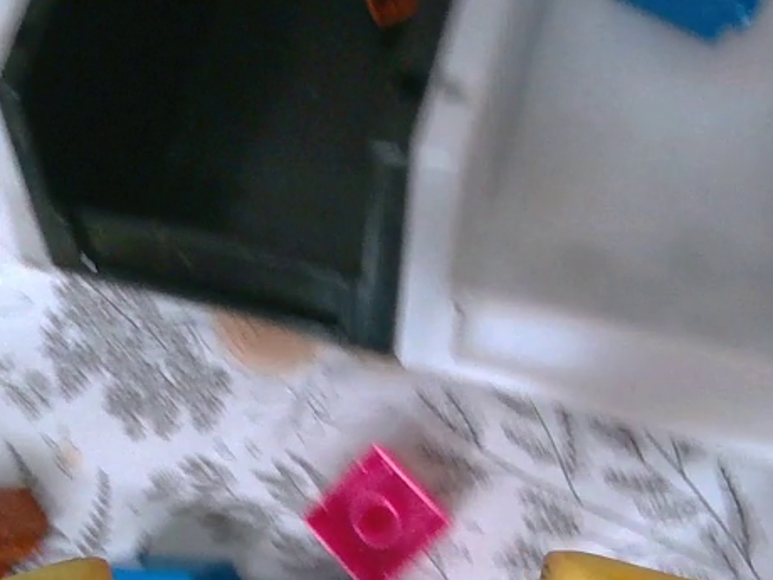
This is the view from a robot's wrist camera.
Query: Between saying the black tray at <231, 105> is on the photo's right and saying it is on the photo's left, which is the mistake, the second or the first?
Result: the first
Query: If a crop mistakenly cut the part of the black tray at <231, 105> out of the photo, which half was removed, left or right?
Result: left
